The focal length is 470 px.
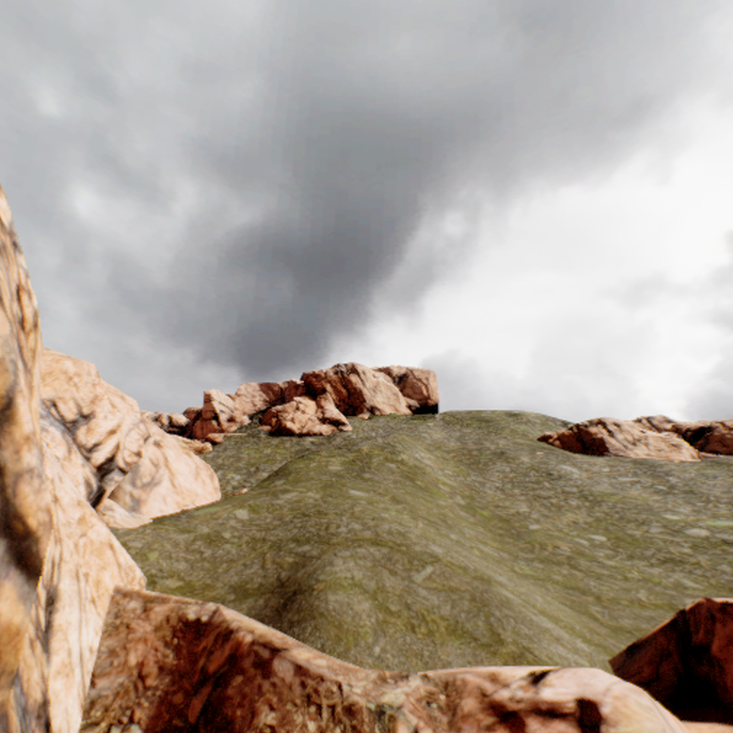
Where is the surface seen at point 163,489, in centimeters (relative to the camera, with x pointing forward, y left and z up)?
(2424, 1106, -678)

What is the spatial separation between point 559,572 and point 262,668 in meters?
17.1

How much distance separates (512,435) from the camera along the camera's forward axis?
227 ft

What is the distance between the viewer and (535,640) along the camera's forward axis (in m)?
12.0

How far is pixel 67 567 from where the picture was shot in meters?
10.0

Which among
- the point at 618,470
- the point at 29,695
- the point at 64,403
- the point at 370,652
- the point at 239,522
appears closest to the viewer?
the point at 29,695

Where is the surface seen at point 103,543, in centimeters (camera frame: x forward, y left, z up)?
(1258, 755, -512)

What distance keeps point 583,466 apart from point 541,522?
868 inches

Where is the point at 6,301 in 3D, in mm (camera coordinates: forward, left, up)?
(5254, 4181, 726)

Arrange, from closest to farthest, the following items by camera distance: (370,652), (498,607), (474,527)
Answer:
(370,652)
(498,607)
(474,527)

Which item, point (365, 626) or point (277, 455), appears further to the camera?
point (277, 455)

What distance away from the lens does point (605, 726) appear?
261 inches

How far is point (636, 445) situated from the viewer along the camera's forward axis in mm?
57164

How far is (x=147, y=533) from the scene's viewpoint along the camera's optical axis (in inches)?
726

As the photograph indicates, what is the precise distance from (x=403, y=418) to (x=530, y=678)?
6967 centimetres

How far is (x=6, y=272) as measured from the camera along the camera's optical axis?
5.69 metres

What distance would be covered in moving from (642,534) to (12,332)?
106 ft

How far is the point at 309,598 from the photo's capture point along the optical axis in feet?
41.5

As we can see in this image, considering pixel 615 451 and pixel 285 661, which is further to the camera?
pixel 615 451

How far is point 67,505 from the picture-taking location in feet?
37.8

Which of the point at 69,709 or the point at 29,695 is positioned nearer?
the point at 29,695

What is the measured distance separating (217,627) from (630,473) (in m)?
45.7

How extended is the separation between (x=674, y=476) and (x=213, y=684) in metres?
46.5
